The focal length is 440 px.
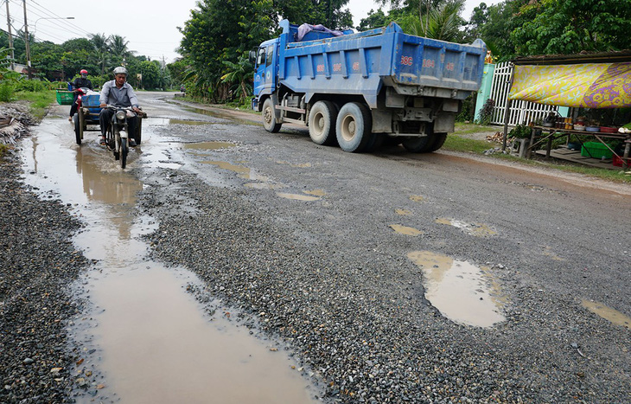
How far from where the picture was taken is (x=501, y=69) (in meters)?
17.0

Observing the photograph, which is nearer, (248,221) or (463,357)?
(463,357)

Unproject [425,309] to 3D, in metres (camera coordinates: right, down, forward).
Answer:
(0.73, 0.71, 2.91)

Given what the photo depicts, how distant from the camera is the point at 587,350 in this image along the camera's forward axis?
250 cm

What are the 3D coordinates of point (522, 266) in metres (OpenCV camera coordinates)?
(1.73, 0.54, 3.67)

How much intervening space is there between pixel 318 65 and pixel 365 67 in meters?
2.08

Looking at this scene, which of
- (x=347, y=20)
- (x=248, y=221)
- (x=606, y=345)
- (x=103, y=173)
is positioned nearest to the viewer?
(x=606, y=345)

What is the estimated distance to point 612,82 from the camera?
9.08m

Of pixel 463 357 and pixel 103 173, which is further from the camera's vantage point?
pixel 103 173

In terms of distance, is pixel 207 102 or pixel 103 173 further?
pixel 207 102

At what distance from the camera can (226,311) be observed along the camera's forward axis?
109 inches

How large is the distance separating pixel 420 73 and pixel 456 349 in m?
7.38

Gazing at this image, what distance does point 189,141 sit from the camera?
1002 centimetres

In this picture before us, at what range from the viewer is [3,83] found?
679 inches

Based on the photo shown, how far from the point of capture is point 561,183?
7.62 metres

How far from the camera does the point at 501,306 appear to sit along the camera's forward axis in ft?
9.86

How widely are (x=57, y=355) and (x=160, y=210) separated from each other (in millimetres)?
2617

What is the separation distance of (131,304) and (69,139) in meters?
8.23

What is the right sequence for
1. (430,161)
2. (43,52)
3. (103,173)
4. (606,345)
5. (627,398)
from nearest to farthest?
1. (627,398)
2. (606,345)
3. (103,173)
4. (430,161)
5. (43,52)

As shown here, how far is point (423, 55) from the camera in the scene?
884 centimetres

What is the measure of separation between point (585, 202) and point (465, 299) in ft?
14.0

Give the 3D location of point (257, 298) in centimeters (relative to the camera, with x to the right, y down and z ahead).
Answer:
(-39, 64, 290)

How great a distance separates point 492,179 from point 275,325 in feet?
20.0
